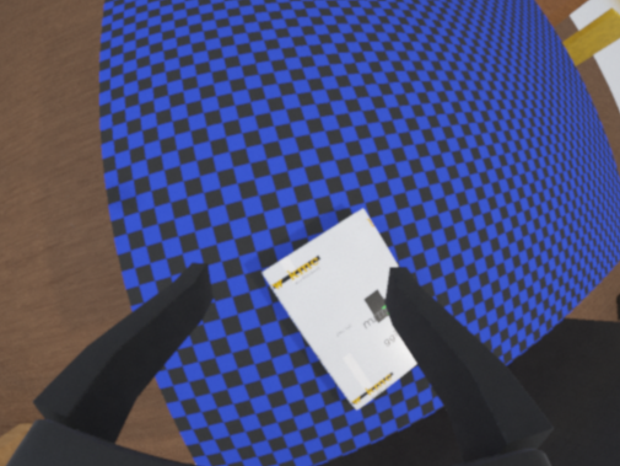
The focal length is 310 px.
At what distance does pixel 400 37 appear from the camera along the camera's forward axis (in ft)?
1.589

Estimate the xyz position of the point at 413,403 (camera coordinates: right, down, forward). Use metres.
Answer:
(0.156, 0.260, 0.403)

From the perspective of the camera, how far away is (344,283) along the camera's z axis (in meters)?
0.376

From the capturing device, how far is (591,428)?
1.313 ft

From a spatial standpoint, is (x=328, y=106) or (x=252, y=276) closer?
(x=252, y=276)

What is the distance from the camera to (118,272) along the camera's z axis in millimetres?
1112

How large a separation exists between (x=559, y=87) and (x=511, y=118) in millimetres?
327

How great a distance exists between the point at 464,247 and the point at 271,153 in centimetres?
32.9

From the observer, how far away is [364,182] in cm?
42.8

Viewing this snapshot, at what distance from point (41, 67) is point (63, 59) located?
0.541ft

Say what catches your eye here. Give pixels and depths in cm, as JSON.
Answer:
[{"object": "book", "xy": [345, 306], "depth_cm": 37.3}]

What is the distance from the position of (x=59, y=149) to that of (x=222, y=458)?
1497 millimetres

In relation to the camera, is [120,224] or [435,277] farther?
[435,277]

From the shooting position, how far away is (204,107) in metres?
0.396

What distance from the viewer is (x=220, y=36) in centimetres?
41.4

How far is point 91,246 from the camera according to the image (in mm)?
1097

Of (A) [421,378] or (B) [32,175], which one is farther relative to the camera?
(B) [32,175]

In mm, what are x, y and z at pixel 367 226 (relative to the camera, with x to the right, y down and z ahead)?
(74, -8, 391)
